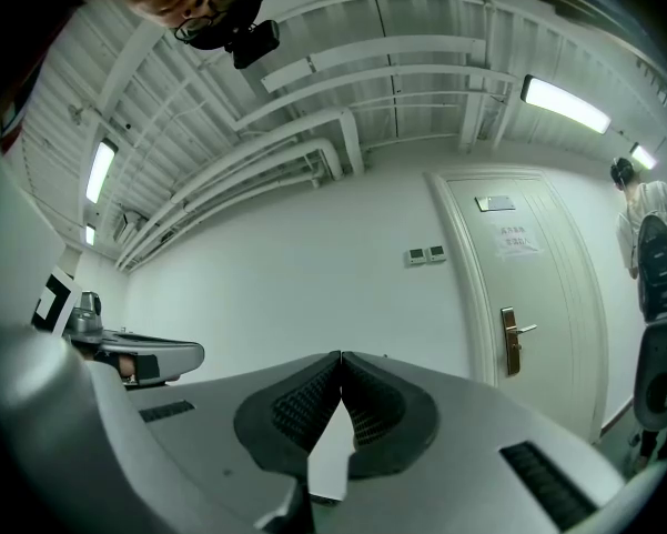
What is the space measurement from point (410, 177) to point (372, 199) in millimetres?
353

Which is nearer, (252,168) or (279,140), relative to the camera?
(279,140)

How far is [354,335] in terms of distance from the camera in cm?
82.7

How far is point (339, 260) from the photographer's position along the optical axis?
3.333ft

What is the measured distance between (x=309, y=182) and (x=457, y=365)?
1669 millimetres

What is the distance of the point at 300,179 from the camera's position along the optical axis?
1254mm

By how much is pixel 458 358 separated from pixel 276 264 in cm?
122.3

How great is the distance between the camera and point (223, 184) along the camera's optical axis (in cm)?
124.6

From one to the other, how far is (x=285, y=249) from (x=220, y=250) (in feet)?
2.714

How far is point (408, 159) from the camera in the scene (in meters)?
1.159

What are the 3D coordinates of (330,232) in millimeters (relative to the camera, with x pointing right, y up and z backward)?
(-23, 233, -1114)

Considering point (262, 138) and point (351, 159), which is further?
point (351, 159)

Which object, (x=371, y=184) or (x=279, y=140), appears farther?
(x=371, y=184)

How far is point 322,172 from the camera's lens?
4.025ft

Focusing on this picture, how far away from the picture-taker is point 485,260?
0.737m

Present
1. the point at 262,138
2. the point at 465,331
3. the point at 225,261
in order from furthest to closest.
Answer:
the point at 225,261
the point at 262,138
the point at 465,331

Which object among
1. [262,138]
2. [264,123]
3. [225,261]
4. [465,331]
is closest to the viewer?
[465,331]

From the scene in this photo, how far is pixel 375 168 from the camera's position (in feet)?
4.006

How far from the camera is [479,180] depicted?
35.32 inches

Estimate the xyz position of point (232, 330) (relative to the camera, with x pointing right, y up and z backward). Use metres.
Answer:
(-0.750, -0.467, -1.097)

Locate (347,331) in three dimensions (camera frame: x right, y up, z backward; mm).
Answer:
(75, -340, -846)

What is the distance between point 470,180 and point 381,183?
672 millimetres

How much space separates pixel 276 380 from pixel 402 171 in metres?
1.433
